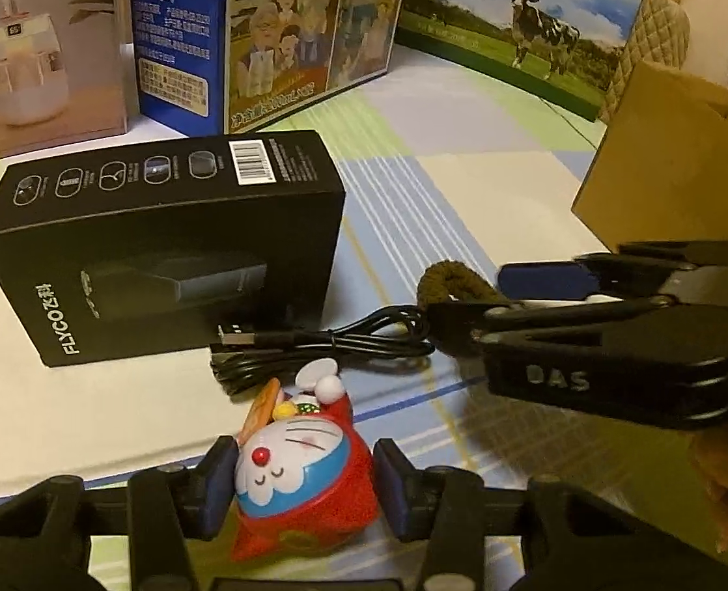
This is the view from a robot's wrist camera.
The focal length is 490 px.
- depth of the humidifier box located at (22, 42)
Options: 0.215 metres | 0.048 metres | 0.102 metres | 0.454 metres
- 0.215 metres
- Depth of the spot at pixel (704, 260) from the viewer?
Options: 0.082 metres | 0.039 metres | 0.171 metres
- 0.171 metres
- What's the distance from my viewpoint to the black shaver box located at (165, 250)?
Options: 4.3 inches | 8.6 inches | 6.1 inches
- 6.1 inches
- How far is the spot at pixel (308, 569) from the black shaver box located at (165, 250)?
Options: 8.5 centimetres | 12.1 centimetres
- 12.1 centimetres
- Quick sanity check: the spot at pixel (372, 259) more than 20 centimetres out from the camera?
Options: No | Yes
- Yes
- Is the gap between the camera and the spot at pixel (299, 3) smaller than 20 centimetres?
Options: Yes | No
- No
